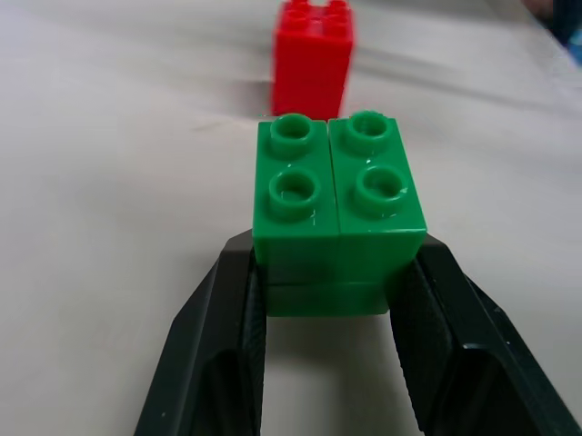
distance the point at [345, 347] to the point at [336, 368] (inches) = 0.2
nearer of the point at [336, 368] and the point at [454, 302] = point at [454, 302]
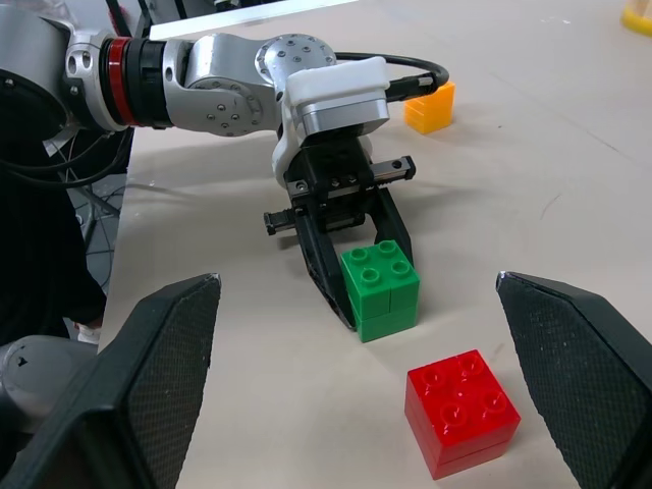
distance the point at [475, 436] to the green cube at [378, 285] (inches) = 3.0
nearer of the green cube at [378, 285] and the point at [101, 58] = green cube at [378, 285]
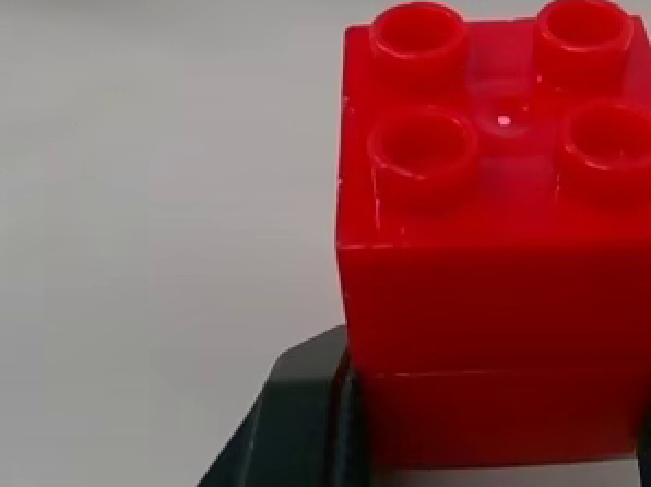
distance the red brick at [516, 239] to the point at [407, 57] (inches) = 0.9
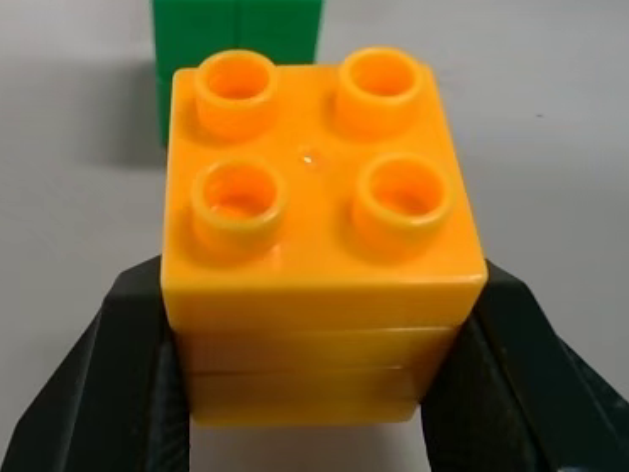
distance the orange-yellow cube at [322, 225] to the point at [217, 38] (inches) = 3.0
